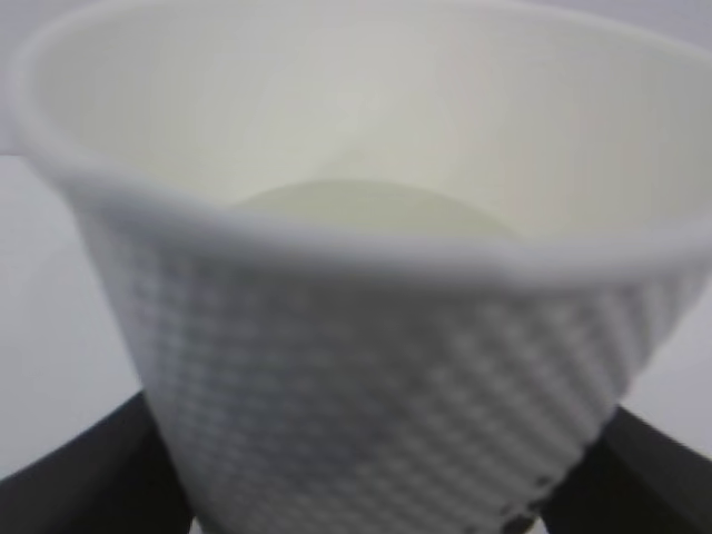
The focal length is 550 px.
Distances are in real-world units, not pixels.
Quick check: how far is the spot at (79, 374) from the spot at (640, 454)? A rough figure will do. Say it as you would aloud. Six inches
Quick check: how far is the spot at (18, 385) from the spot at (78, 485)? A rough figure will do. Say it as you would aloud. Five inches
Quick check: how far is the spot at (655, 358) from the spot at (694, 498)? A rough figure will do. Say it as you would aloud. Six inches
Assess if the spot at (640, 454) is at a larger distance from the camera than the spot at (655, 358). No
